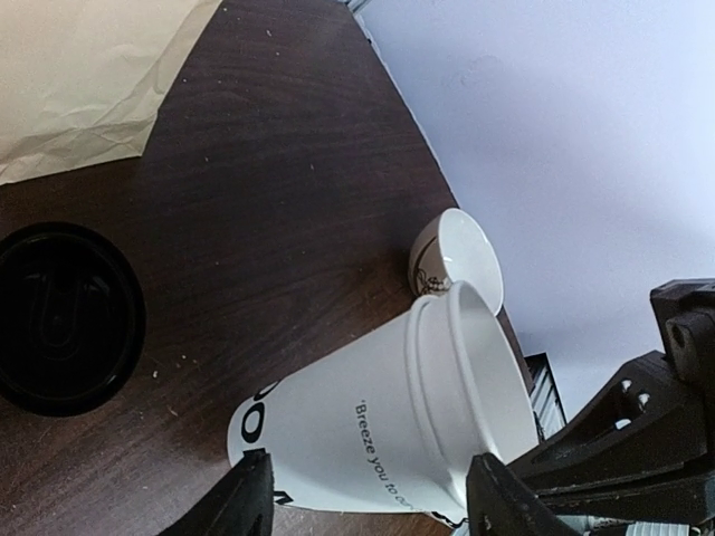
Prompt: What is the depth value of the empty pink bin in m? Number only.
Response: can't see any empty pink bin

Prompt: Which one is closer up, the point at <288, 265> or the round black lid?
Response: round black lid

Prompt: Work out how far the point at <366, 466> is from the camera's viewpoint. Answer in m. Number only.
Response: 0.112

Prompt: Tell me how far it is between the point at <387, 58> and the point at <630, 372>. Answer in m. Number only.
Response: 0.616

